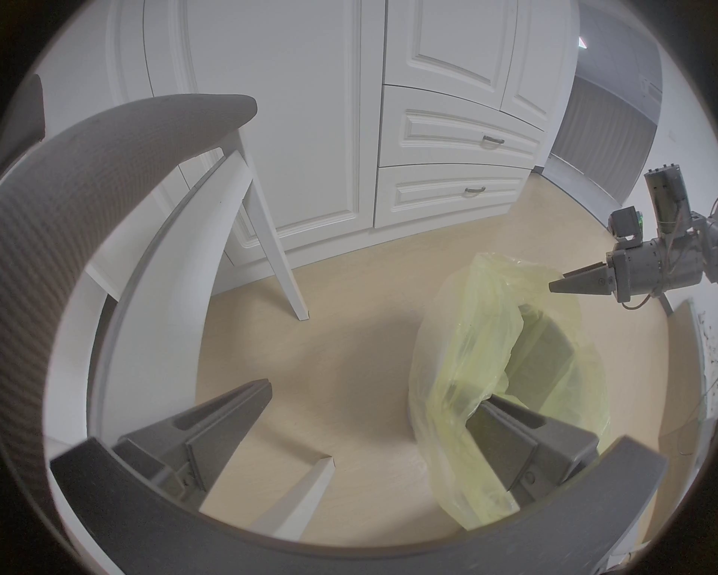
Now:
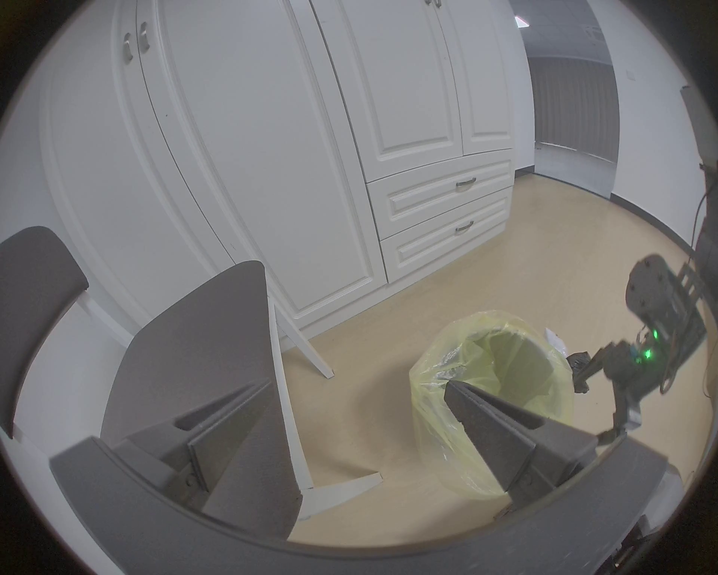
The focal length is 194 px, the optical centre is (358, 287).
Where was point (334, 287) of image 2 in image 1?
[304, 214]
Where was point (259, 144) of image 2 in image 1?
out of view
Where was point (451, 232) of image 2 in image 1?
[460, 190]
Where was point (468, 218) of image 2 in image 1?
[481, 181]
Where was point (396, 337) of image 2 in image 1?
[371, 295]
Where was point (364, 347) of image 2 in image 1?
[329, 300]
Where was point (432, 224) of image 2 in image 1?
[444, 171]
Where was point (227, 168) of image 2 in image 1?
out of view
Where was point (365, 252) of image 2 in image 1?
[356, 176]
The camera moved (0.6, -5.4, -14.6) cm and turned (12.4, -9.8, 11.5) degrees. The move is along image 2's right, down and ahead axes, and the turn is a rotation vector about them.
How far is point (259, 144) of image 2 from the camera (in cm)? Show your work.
Match in image 1: out of view, so can't triangulate
Estimated depth: about 33.2 cm
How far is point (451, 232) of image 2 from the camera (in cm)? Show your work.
Match in image 1: (460, 190)
Lens distortion: too large to triangulate
Estimated depth: about 71.3 cm
